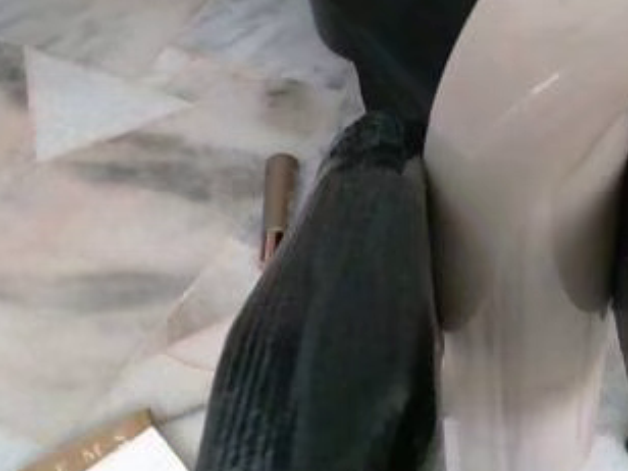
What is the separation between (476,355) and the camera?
0.300 ft

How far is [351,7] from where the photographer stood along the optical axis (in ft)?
2.92

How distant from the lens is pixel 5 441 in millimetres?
937

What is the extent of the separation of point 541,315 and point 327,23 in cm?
117.5

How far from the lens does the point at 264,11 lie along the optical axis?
1.34 m

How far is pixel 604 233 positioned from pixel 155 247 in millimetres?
1016

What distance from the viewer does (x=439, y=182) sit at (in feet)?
0.25

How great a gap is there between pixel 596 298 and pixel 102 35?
53.53 inches

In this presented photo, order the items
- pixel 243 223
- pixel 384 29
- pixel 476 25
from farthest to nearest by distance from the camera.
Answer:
1. pixel 243 223
2. pixel 384 29
3. pixel 476 25

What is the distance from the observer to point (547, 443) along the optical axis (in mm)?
108

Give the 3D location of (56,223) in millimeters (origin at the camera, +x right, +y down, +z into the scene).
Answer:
(-324, -18, 1116)

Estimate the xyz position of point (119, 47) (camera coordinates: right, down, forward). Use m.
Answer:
(-0.302, -0.295, 1.329)

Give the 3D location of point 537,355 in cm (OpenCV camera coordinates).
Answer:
(2.4, 1.3, 8.9)

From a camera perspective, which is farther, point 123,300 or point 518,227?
point 123,300

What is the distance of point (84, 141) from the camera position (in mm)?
1205

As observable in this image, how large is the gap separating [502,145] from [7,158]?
4.004 ft

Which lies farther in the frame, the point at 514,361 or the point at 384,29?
the point at 384,29

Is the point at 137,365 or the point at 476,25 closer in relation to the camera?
the point at 476,25

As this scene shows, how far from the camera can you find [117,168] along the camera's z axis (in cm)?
116.2

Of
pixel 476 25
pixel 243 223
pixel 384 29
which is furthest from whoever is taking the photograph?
pixel 243 223

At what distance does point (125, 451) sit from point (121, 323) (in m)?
0.17

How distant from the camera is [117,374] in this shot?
966mm

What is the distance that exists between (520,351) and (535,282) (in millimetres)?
13
